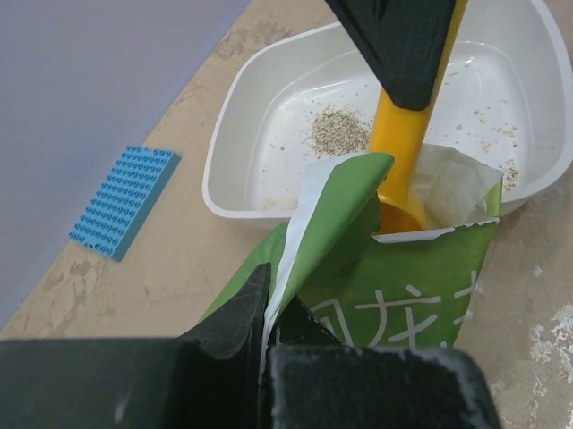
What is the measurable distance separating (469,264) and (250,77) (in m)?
0.415

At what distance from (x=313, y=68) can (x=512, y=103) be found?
25.5 cm

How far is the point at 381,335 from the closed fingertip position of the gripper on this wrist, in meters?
0.063

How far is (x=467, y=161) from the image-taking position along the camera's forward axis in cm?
18.1

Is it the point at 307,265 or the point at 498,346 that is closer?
the point at 307,265

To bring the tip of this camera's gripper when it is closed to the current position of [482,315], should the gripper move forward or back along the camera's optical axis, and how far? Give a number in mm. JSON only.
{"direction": "forward", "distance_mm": 151}

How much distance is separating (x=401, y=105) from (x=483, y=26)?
0.361 meters

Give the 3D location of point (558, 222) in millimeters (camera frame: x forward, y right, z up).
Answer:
(308, 238, -5)

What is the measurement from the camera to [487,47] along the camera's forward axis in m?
0.410

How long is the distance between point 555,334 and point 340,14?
29.4 cm

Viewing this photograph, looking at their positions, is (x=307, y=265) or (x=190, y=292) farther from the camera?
(x=190, y=292)

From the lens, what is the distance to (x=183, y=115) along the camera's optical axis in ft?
2.073

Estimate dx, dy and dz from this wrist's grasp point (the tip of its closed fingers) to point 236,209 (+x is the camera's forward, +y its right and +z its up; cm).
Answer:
(27.4, -5.9, 3.4)

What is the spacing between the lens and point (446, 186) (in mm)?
185

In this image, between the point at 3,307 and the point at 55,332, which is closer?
the point at 55,332

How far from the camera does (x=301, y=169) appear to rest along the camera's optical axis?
45.4cm

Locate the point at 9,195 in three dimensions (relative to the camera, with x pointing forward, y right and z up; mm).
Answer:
(537, -441, 34)

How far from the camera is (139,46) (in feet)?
2.022

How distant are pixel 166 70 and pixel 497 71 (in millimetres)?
561

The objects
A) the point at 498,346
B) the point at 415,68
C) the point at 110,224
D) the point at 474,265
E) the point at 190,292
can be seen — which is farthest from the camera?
the point at 110,224

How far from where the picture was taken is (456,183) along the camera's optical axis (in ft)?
0.596

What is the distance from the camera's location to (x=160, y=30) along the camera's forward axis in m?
0.637

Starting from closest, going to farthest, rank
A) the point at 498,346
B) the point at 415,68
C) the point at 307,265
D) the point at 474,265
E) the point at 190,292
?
the point at 307,265, the point at 415,68, the point at 474,265, the point at 498,346, the point at 190,292

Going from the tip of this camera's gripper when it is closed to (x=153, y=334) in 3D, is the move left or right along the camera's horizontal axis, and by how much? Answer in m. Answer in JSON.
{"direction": "left", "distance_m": 0.164}

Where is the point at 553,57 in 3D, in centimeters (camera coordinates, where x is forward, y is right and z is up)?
(30.2, 22.9, 14.0)

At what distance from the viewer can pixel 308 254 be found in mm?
98

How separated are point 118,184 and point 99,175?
0.083m
